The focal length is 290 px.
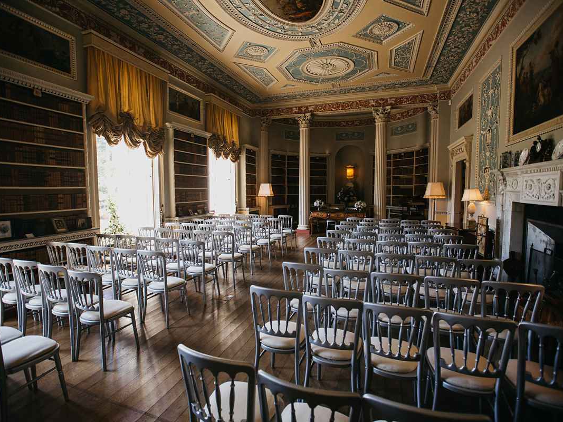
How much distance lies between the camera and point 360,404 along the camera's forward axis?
1011mm

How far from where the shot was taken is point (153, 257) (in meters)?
4.70

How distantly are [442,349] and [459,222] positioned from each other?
7.65 metres

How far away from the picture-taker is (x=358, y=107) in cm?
1059

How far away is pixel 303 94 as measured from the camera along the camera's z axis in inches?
423

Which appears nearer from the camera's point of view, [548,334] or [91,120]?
[548,334]

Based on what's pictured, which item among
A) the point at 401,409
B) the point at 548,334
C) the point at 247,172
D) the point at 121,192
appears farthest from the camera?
the point at 247,172

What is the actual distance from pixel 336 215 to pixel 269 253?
14.3 feet

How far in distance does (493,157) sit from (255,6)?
537cm

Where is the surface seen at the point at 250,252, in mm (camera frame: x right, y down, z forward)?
(-607, 800, 5599)

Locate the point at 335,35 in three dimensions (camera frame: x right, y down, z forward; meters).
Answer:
(1.21, -3.97, 6.59)

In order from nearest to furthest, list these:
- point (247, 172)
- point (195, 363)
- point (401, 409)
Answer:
point (401, 409), point (195, 363), point (247, 172)

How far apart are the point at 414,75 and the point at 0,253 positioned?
10.3m

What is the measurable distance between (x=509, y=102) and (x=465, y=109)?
3175 millimetres

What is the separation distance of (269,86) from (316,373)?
935 centimetres

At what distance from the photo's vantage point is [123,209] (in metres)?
6.03

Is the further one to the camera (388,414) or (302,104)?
(302,104)

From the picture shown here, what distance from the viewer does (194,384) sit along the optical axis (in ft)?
4.47

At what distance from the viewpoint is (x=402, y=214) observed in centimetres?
1238

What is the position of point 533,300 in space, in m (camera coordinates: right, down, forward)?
(2.31, 0.82, 2.70)

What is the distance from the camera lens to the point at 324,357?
211 cm

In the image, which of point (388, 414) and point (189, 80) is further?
point (189, 80)

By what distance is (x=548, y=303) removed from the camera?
2.77 m
